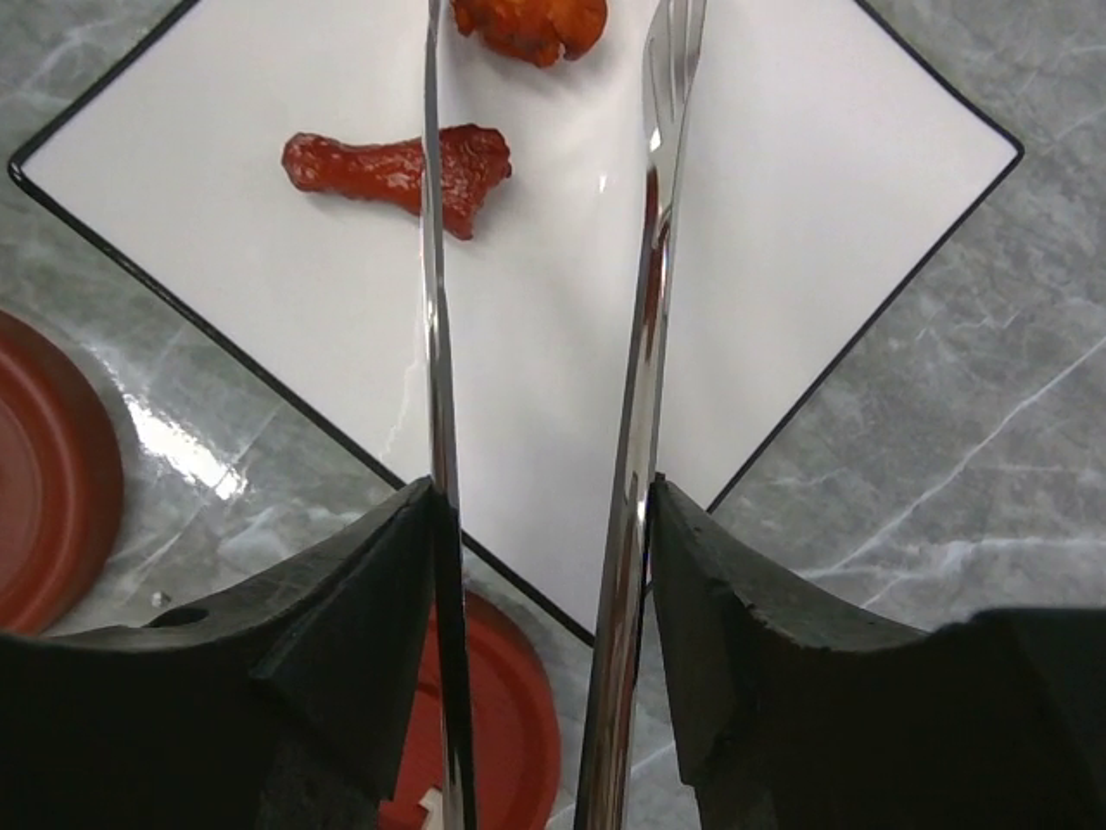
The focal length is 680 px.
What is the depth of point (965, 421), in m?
0.257
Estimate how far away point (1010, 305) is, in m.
0.255
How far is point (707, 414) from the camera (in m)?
0.223
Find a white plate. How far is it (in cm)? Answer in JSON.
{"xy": [835, 159], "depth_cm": 21.9}
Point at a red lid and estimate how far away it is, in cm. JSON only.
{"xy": [59, 448], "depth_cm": 18.9}
